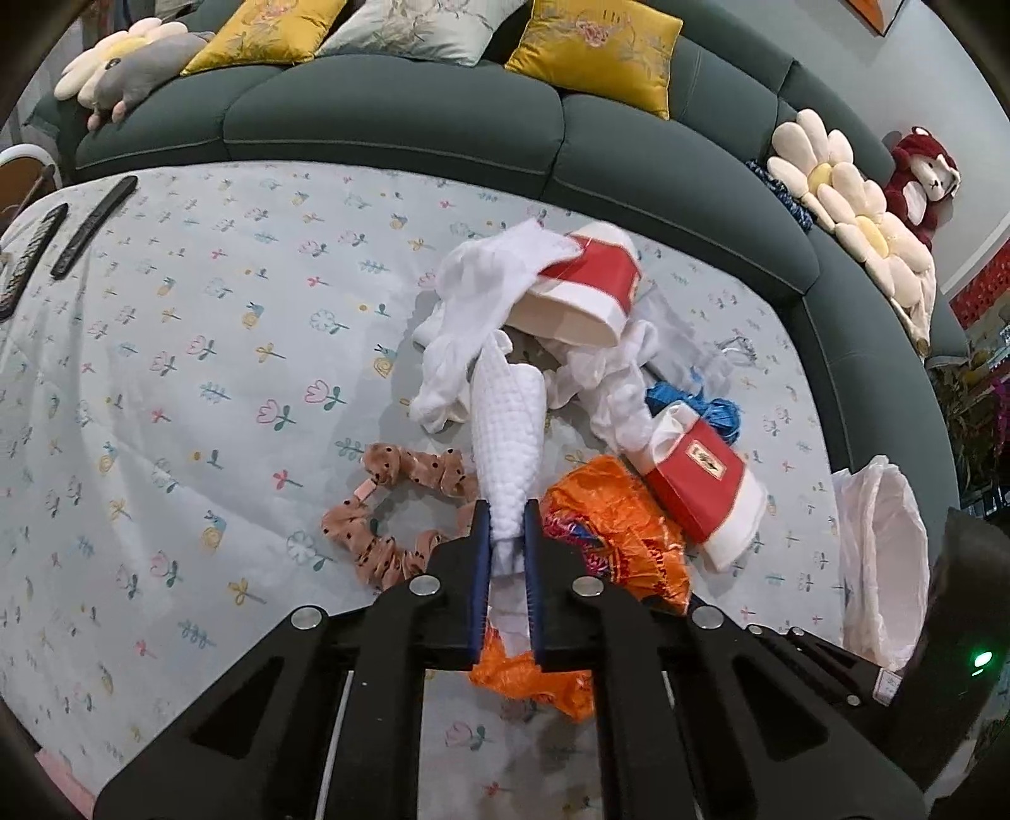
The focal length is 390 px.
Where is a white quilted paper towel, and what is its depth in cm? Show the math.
Position in the image: (508, 434)
Opposite edges: (473, 452), (542, 452)
Size in pixels = 542 - 473 = 69 px
True size: about 2.3 cm
Distance = focal length * true size / size in pixels = 390 * 2.3 / 69 = 13.0 cm
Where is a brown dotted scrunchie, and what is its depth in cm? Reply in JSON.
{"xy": [397, 511], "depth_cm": 18.4}
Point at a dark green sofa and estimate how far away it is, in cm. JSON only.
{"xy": [392, 120], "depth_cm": 53.3}
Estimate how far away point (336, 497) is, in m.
0.178
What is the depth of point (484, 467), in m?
0.127
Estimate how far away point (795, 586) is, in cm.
21.6
